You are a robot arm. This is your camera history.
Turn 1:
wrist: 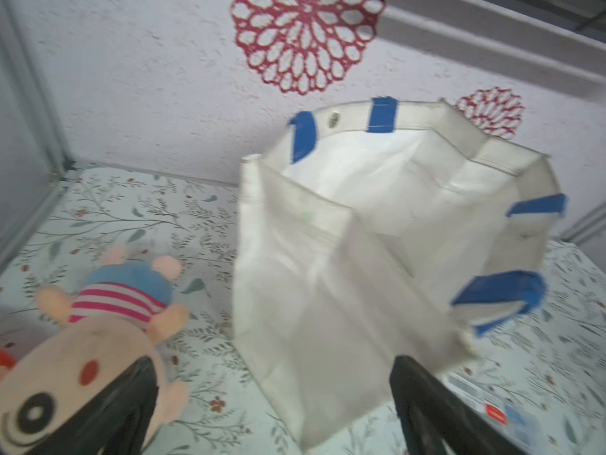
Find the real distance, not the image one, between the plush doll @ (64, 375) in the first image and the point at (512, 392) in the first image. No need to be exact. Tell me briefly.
Somewhere around 49 centimetres.
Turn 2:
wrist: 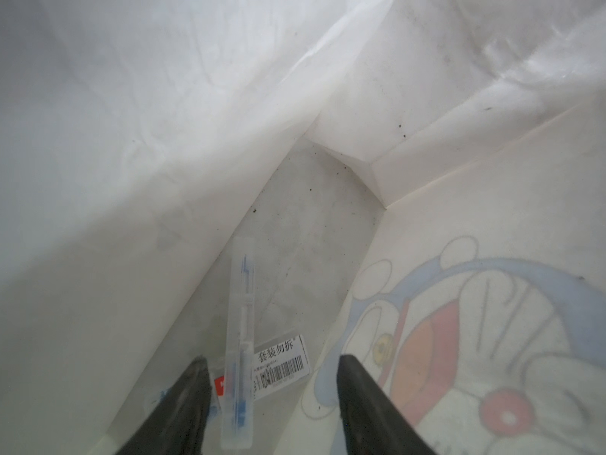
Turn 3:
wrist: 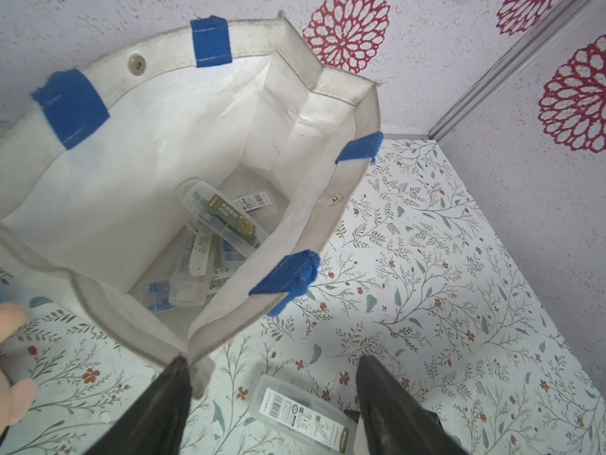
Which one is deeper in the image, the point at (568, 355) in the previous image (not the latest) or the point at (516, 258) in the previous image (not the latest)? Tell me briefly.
That would be the point at (516, 258) in the previous image (not the latest).
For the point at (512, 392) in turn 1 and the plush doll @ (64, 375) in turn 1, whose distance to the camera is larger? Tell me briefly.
The point at (512, 392) in turn 1 sits farther back.
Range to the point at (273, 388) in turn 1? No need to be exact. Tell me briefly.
About 27 centimetres.
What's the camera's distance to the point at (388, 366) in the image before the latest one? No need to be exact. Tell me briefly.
The depth is 15 centimetres.
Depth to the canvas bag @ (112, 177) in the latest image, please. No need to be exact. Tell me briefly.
The camera is 20 centimetres from the canvas bag @ (112, 177) in the latest image.
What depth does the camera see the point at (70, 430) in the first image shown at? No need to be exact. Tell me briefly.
It's 6 centimetres away.
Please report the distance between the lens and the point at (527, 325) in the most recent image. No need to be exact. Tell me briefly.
The depth is 54 centimetres.
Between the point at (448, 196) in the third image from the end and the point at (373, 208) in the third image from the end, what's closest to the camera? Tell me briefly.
It's the point at (448, 196) in the third image from the end.
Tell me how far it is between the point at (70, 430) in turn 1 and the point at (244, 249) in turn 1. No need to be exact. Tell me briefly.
~14 centimetres
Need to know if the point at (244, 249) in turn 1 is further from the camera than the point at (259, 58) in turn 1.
No
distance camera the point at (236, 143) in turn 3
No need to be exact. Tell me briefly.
Looks like 37 centimetres.
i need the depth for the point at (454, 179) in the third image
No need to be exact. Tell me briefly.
The depth is 68 centimetres.
